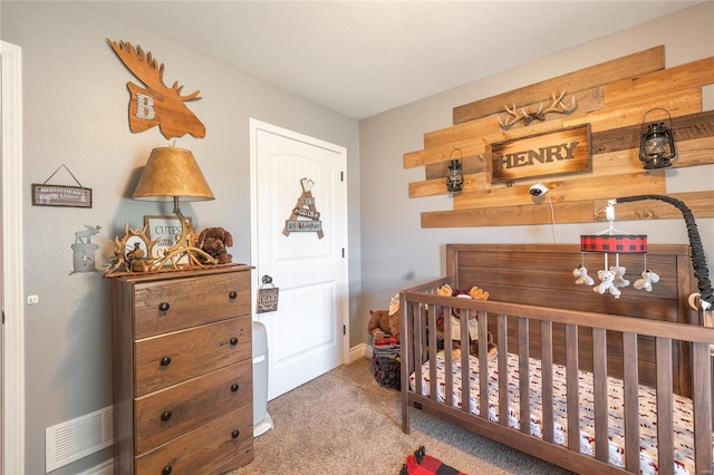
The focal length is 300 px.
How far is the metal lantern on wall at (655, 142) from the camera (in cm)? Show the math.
Endpoints: (658, 107), (657, 169)
True size ≈ 32.9 cm
Size in the image = √((658 - 657)² + (169 - 107)²) = 62 px
Depth = focal length · true size / size in the image = 300 · 32.9 / 62 = 159.2 cm
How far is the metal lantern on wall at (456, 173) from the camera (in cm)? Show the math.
Endpoints: (455, 148), (454, 193)
True size ≈ 34.9 cm
Size in the image = √((455 - 454)² + (193 - 148)²) = 45 px
Depth = focal length · true size / size in the image = 300 · 34.9 / 45 = 232.7 cm
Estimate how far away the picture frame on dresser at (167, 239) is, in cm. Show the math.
Endpoints: (167, 215), (178, 264)
True size ≈ 28.0 cm
Size in the image = √((178 - 167)² + (264 - 215)²) = 50 px
Depth = focal length · true size / size in the image = 300 · 28.0 / 50 = 168.0 cm
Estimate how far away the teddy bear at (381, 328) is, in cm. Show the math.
Endpoints: (380, 309), (380, 340)
True size ≈ 27.0 cm
Size in the image = 340 - 309 = 31 px
Depth = focal length · true size / size in the image = 300 · 27.0 / 31 = 261.3 cm
